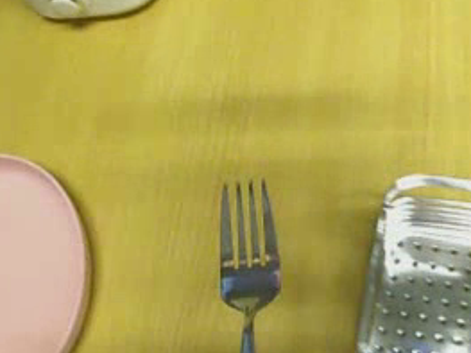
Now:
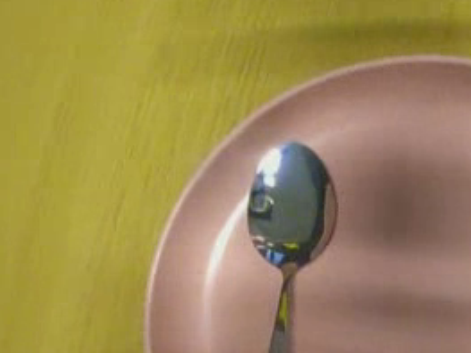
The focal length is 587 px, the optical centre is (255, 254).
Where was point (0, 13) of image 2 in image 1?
out of view
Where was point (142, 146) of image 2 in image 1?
out of view
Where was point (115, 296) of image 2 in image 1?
out of view
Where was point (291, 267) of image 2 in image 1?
out of view
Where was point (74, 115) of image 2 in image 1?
out of view
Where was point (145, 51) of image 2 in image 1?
out of view
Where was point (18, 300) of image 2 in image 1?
out of view
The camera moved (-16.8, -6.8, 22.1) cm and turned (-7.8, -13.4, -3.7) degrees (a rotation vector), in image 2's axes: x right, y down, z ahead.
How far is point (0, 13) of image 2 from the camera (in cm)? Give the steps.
Same point in image 1: out of view, so can't triangulate
Depth ≈ 39.4 cm
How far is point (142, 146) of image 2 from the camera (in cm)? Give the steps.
Same point in image 1: out of view, so can't triangulate
Depth ≈ 30.4 cm
